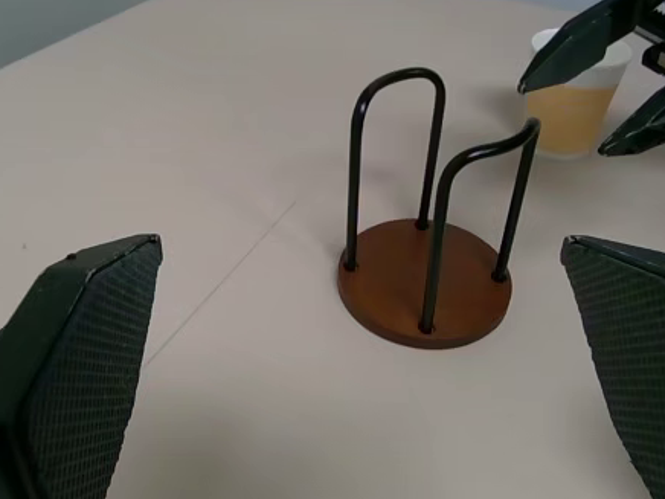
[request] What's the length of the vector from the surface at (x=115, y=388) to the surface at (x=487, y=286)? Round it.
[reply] Approx. 0.28 metres.
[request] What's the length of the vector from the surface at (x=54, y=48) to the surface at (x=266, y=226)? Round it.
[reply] Approx. 0.39 metres.
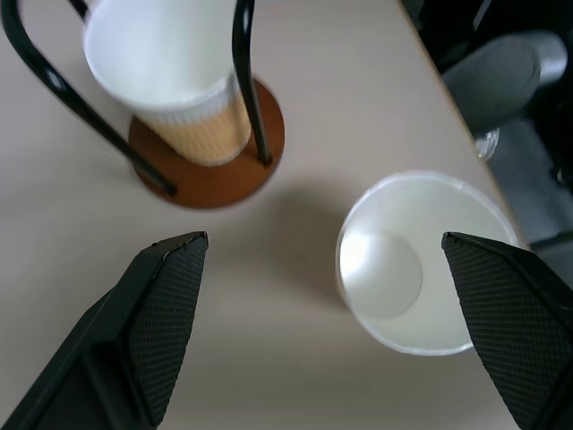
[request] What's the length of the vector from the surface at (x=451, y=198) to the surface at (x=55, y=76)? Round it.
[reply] Approx. 0.17 metres.
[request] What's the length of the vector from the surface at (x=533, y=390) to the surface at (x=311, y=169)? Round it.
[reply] Approx. 0.19 metres.
